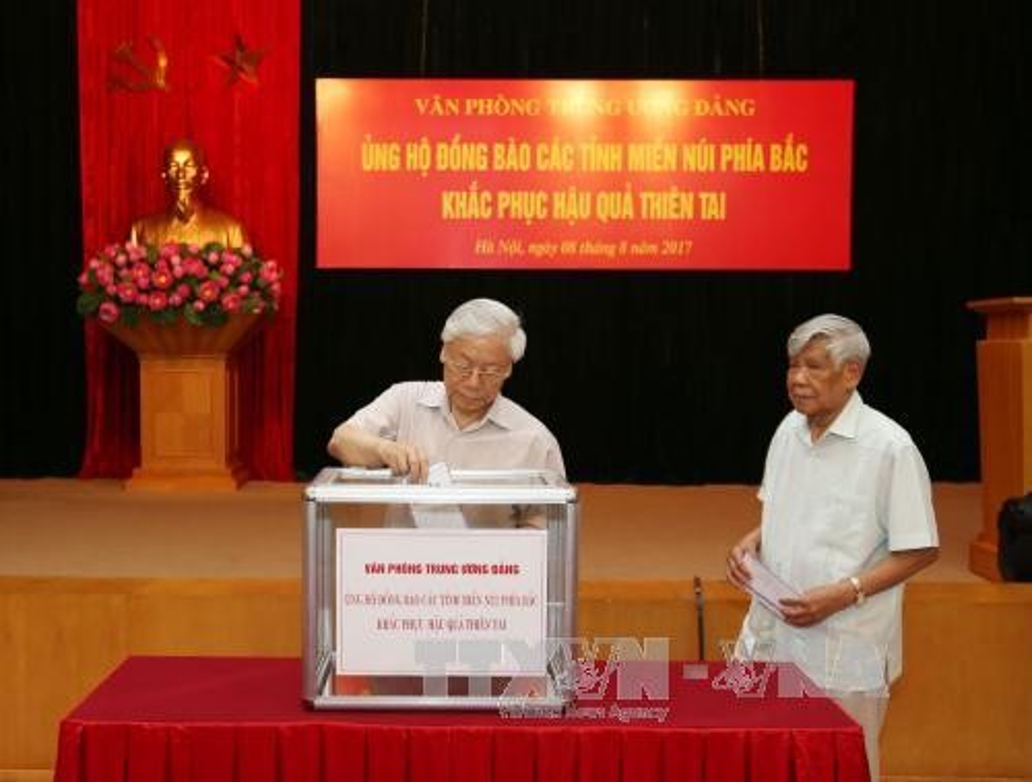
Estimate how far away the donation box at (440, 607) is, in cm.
164.8
